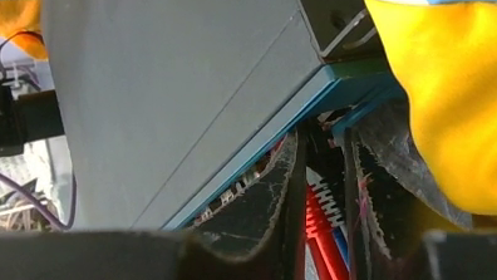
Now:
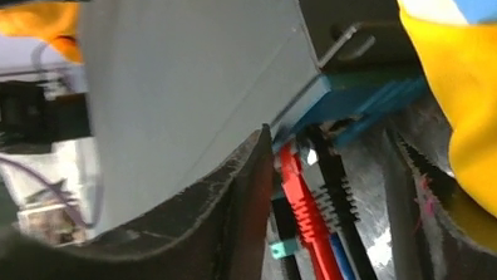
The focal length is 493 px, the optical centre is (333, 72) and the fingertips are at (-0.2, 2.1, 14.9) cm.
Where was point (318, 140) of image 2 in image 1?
[317, 132]
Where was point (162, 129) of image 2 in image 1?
[143, 127]
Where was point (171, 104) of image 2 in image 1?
[152, 101]
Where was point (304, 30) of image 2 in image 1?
[303, 18]
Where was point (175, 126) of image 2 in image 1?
[157, 123]
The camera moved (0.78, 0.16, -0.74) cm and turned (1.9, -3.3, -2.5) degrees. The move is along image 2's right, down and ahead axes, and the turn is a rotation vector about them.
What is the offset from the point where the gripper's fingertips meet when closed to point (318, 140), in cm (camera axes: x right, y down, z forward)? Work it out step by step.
Same point in image 1: (317, 132)
Lens distortion: small
Corrected for the turn = (317, 132) rotated by (-1.9, 3.3, 2.5) degrees = (342, 148)
Shift in x = 342 − 318 = 24 px
Pixels from centre = 342 − 333 = 9 px
Depth = (focal length × move right − pixels from centre × move ahead) ÷ shift = (493 × 0.78 − 9 × (-0.74)) ÷ 24 = (384.54 − (-6.66)) ÷ 24 = 391.2 ÷ 24 = 16.3 cm
Right of the camera = (x − centre x) × depth ÷ focal length = (318 − 333) × 16.3 ÷ 493 = -0.5 cm
Down from the camera = (y − centre y) × depth ÷ focal length = (140 − 72) × 16.3 ÷ 493 = 2.2 cm
Offset = (right, down, depth) − fingertips = (-0.5, 2.2, 16.3) − (-0.2, 2.1, 14.9) = (-0.3, 0.1, 1.4) cm
Would the fingertips close on that exact spot? maybe
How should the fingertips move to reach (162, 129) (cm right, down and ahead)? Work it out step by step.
Same point in image 1: (143, 127)
Lens distortion: small
Corrected for the turn = (143, 127) rotated by (-1.9, 3.3, 2.5) degrees = (172, 135)
Shift in x = 172 − 162 = 10 px
Pixels from centre = 172 − 333 = -161 px
Depth = (focal length × move right − pixels from centre × move ahead) ÷ shift = (493 × 0.78 − (-161) × (-0.74)) ÷ 10 = (384.54 − 119.14) ÷ 10 = 265.4 ÷ 10 = 26.5 cm
Right of the camera = (x − centre x) × depth ÷ focal length = (162 − 333) × 26.5 ÷ 493 = -9.2 cm
Down from the camera = (y − centre y) × depth ÷ focal length = (129 − 72) × 26.5 ÷ 493 = 3.1 cm
Offset = (right, down, depth) − fingertips = (-9.2, 3.1, 26.5) − (-0.2, 2.1, 14.9) = (-9.0, 1.0, 11.6) cm
Would the fingertips close on that exact spot? no
